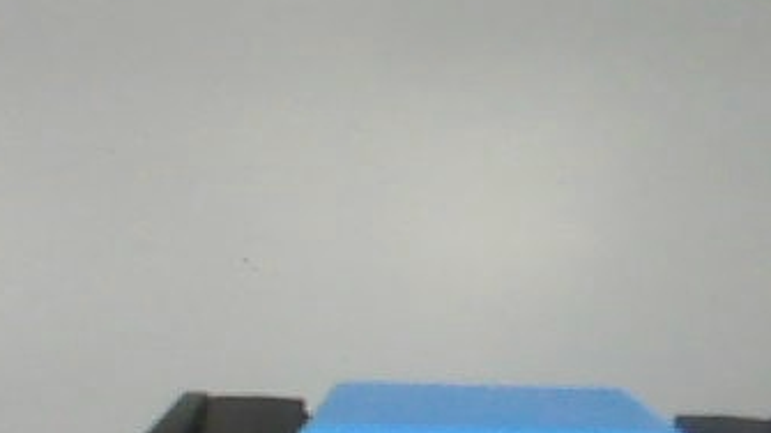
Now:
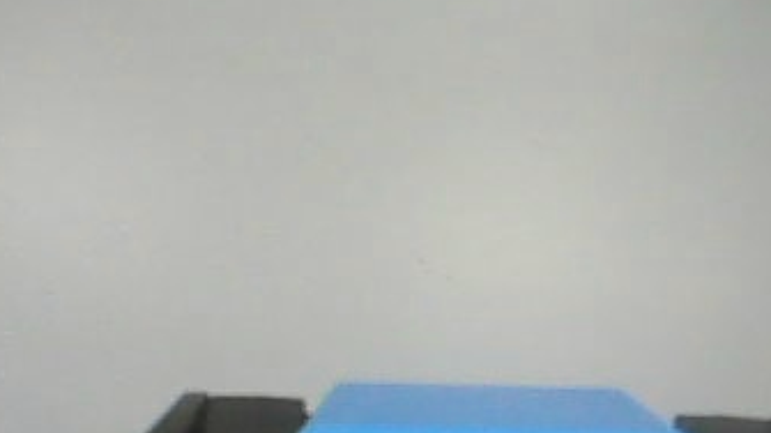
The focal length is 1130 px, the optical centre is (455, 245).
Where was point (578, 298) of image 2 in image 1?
[436, 262]
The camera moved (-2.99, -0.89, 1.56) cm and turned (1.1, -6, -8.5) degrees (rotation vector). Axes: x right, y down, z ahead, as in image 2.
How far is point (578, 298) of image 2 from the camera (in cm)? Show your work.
In image 1: (436, 262)
Lens distortion: small
With the camera's turn undone = (436, 262) rotated by (-1.1, 6, 8.5) degrees = (550, 290)
Parallax in x = 550 − 578 = -28 px
Pixels from centre = 550 − 455 = 95 px
Depth = (focal length × move right − pixels from centre × move ahead) / parallax = (1130 × (-2.99) − 95 × 1.56) / (-28) = (-3378.7 − 148.2) / (-28) = -3526.9 / (-28) = 126.0 cm
